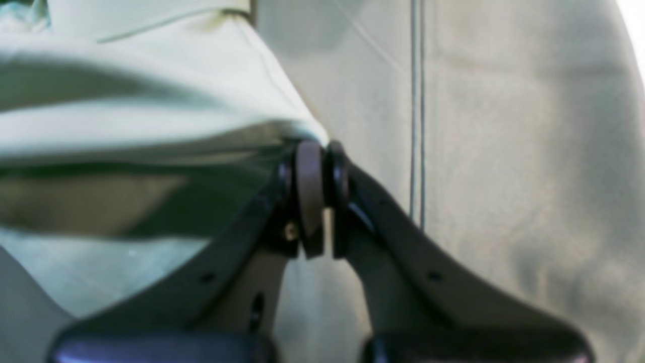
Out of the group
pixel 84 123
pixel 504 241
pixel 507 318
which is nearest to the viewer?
pixel 507 318

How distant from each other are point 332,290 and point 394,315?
0.094 metres

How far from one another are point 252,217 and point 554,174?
20.0cm

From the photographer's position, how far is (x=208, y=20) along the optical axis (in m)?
0.163

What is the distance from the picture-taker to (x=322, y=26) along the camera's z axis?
18.3 cm

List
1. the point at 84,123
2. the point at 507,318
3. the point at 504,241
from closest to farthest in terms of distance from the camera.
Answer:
1. the point at 507,318
2. the point at 84,123
3. the point at 504,241

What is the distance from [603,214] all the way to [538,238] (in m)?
0.049

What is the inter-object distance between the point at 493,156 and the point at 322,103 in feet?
0.381

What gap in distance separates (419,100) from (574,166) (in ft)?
0.367

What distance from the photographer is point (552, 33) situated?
190 millimetres

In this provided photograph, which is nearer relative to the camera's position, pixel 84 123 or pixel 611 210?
pixel 84 123

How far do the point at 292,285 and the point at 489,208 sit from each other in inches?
5.14

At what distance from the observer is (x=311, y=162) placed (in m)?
0.095

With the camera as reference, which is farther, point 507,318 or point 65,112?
point 65,112

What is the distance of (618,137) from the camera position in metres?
0.180

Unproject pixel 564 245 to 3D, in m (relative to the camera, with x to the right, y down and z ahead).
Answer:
(0.154, 0.040, 0.175)

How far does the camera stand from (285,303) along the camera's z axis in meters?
0.153

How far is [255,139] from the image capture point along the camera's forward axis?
14.2 centimetres

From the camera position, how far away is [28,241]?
14.9 cm

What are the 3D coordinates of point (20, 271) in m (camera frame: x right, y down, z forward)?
(-0.164, 0.049, 0.146)

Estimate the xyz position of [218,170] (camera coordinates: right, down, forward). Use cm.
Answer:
(-5.8, -0.6, 15.2)

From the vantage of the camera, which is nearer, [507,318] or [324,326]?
[507,318]

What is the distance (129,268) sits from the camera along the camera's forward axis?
5.99 inches
